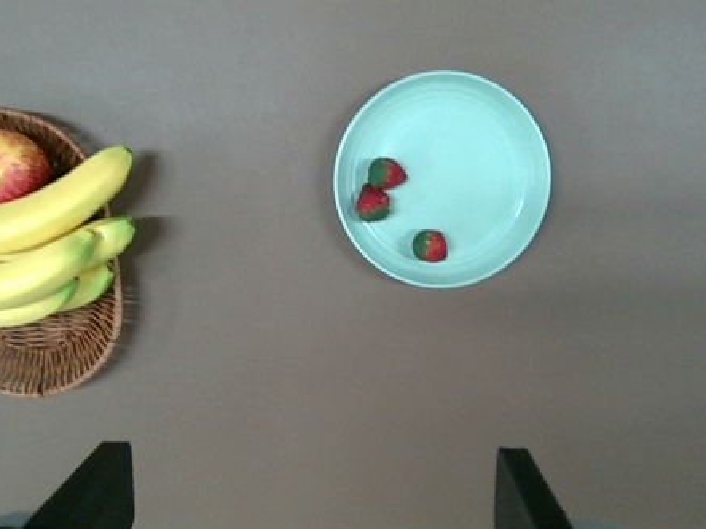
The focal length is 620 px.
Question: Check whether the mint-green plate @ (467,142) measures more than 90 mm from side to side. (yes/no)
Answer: Yes.

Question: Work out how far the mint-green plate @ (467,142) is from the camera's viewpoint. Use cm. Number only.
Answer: 57.9

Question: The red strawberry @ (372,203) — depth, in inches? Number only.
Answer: 22.4

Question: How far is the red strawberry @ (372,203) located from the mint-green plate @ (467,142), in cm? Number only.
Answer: 10.8

